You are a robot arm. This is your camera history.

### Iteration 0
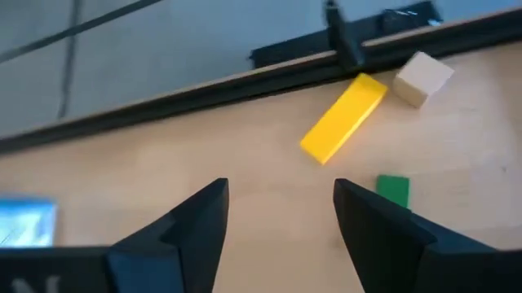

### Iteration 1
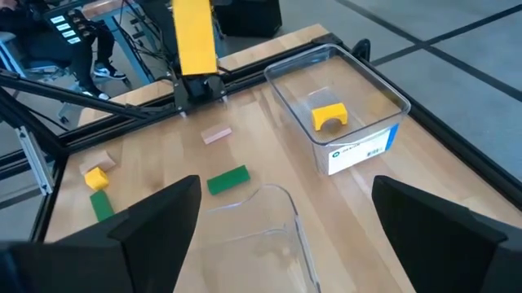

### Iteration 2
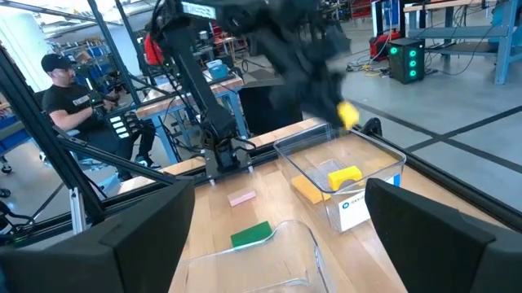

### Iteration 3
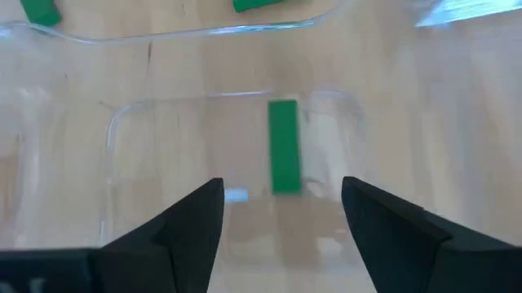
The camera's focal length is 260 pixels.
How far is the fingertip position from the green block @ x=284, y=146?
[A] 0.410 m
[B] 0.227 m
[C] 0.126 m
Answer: C
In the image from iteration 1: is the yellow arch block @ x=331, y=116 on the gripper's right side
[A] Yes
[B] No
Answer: A
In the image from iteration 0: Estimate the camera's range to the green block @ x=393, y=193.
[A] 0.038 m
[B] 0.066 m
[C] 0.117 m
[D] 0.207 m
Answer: D
